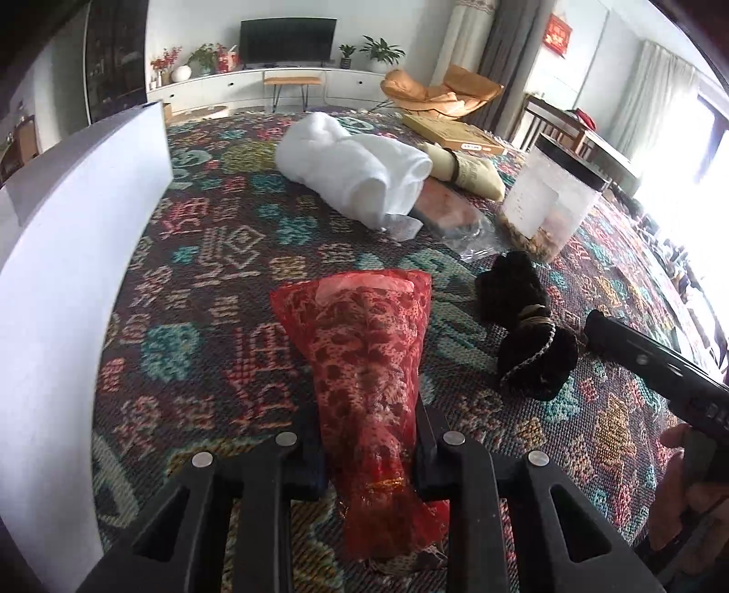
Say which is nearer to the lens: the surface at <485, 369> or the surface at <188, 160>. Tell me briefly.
The surface at <485, 369>, it seems.
